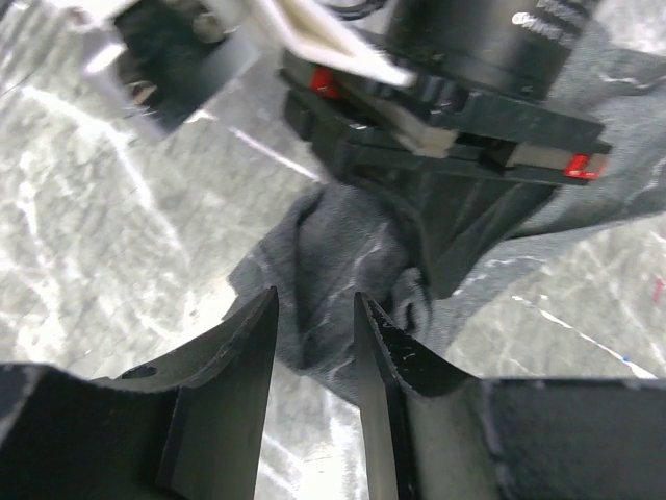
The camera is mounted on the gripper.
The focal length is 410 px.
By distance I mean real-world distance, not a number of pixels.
The distance of point (x=584, y=171) from point (x=105, y=323) is about 22.2 centimetres.
The depth gap between point (x=456, y=69) and the farther point (x=105, y=323) is 9.4 centimetres.
Between point (x=584, y=171) and point (x=225, y=231), the one that comes first in depth is point (x=584, y=171).
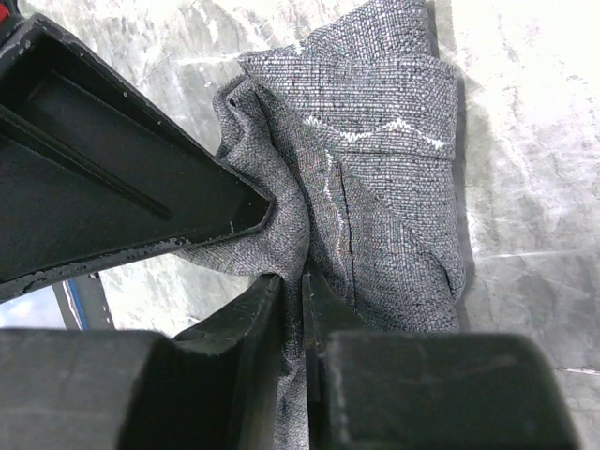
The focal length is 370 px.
The distance of point (x=577, y=246) from point (x=277, y=306) is about 8.6 centimetres.
Between point (x=292, y=327) and point (x=574, y=120), the one that comes first in depth is point (x=574, y=120).
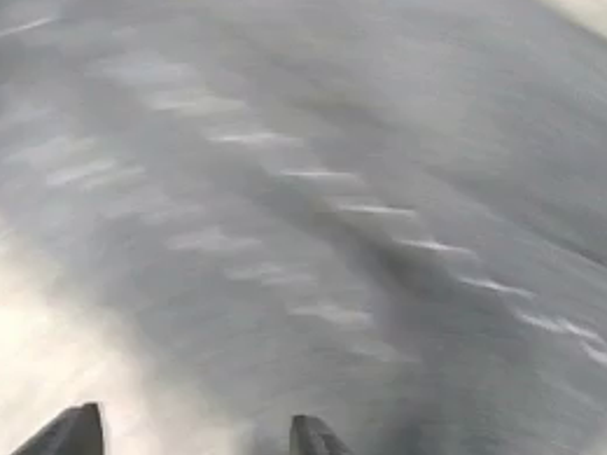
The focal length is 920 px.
The distance of point (x=328, y=260) from point (x=549, y=197) is about 7.0 centimetres.
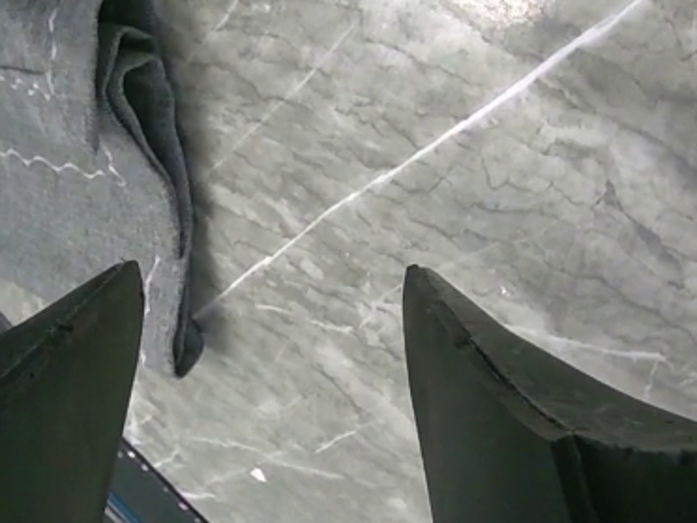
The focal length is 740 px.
The distance of point (x=178, y=75) from point (x=662, y=332) is about 18.0 centimetres.
